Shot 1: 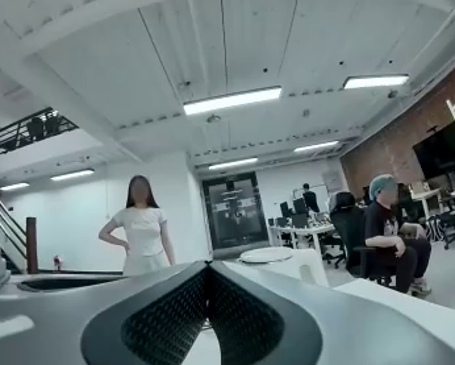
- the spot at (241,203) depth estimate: 5.19m.
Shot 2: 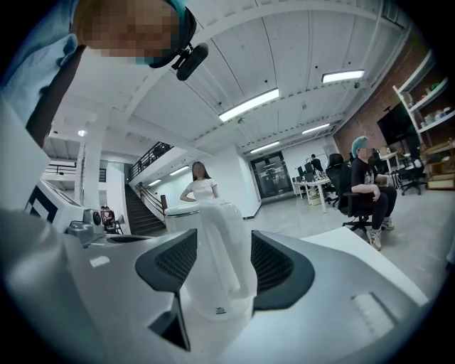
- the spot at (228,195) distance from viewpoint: 3.82m.
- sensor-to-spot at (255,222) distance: 3.00m.
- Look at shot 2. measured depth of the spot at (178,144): 2.66m.
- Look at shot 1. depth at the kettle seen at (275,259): 0.43m.
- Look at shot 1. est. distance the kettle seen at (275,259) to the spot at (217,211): 4.73m.
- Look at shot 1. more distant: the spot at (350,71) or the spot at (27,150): The spot at (27,150).
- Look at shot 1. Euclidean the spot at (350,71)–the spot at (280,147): 2.49m.
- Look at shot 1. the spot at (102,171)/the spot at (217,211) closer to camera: The spot at (102,171).
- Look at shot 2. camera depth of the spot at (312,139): 4.04m.
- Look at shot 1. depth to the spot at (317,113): 3.73m.
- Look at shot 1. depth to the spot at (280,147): 4.82m.
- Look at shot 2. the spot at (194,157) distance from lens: 4.26m.
